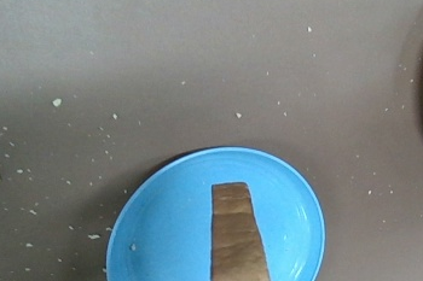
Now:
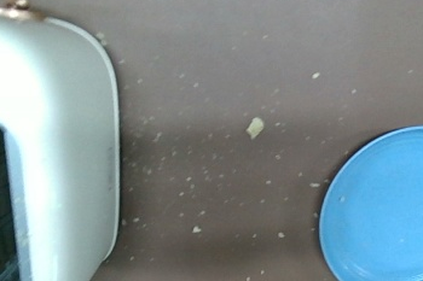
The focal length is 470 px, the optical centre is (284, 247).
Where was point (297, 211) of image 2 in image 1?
[80, 271]
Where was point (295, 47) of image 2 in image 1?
[16, 68]
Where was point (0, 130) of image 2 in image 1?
out of view
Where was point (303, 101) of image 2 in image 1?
[49, 137]
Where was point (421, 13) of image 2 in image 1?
[179, 10]
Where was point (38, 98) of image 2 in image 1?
out of view
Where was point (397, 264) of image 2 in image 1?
out of view
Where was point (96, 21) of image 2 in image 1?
out of view
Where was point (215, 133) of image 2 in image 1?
out of view
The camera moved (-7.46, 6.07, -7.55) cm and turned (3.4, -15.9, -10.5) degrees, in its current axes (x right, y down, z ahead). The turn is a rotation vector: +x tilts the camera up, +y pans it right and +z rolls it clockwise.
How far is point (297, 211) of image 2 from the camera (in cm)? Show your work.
Match in image 1: (80, 271)
Lens distortion: small
Without the rotation = (80, 271) rotated by (-3.4, 15.9, 10.5) degrees = (217, 273)
Shift in x = 217 - 297 = -80 px
Pixels from centre = 217 - 284 = -67 px
Depth = (focal length × move right - pixels from centre × move ahead) / shift = (470 × (-7.46) - (-67) × (-7.55)) / (-80) = (-3506.2 - 505.85) / (-80) = -4012.05 / (-80) = 50.2 cm
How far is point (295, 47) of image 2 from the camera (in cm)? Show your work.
Match in image 1: (16, 68)
Lens distortion: small
Without the rotation = (16, 68) rotated by (-3.4, 15.9, 10.5) degrees = (201, 86)
Shift in x = 201 - 295 = -94 px
Pixels from centre = 201 - 284 = -83 px
Depth = (focal length × move right - pixels from centre × move ahead) / shift = (470 × (-7.46) - (-83) × (-7.55)) / (-94) = (-3506.2 - 626.65) / (-94) = -4132.85 / (-94) = 44.0 cm
